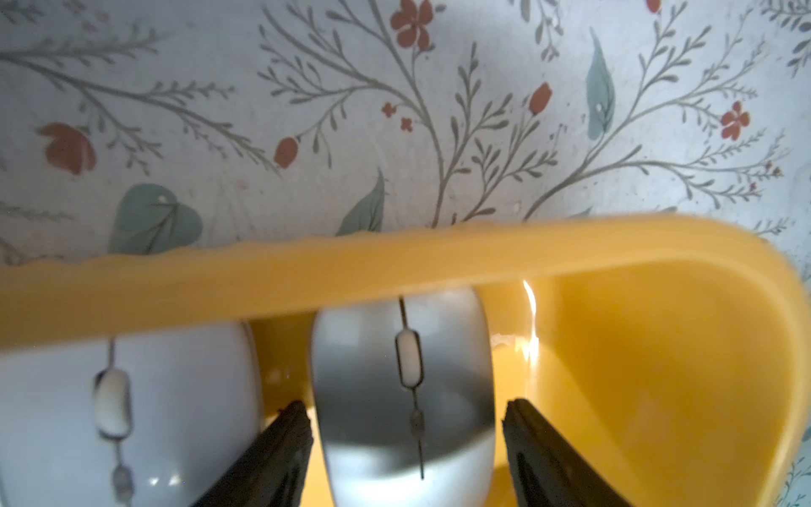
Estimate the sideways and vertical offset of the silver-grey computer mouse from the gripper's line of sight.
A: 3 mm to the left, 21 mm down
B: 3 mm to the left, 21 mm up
B
